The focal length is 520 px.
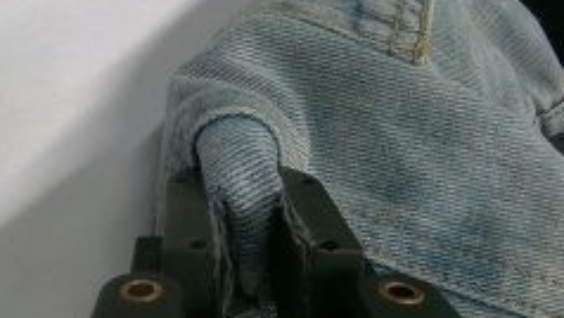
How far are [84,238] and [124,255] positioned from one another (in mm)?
11

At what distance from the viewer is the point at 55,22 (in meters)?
0.13

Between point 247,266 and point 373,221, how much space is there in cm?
4.5

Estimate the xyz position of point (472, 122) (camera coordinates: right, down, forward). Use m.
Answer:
(0.045, -0.009, 0.133)

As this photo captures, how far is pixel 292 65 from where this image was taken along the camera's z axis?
0.13 m

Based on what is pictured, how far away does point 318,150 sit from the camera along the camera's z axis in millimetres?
135

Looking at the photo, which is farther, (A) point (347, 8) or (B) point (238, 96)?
(A) point (347, 8)

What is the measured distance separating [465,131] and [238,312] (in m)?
0.07

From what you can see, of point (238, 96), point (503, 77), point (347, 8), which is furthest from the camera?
point (503, 77)

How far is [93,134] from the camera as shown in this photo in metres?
0.13

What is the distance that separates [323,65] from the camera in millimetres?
133

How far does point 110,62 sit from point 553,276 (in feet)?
0.40

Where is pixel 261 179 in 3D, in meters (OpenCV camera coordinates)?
(-0.004, 0.004, 0.095)

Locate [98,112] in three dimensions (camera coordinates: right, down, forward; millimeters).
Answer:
(-48, -12, 130)

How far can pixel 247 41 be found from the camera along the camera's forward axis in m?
0.13

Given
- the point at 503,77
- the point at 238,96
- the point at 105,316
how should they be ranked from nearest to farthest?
the point at 105,316, the point at 238,96, the point at 503,77

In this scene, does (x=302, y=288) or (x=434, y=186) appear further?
(x=434, y=186)

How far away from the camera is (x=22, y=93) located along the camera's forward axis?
0.12 metres

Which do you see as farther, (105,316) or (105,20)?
(105,20)

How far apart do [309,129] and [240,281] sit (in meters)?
0.05

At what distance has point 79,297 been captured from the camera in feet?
0.35

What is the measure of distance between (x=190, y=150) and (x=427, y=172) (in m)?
0.06

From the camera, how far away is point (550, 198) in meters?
0.13
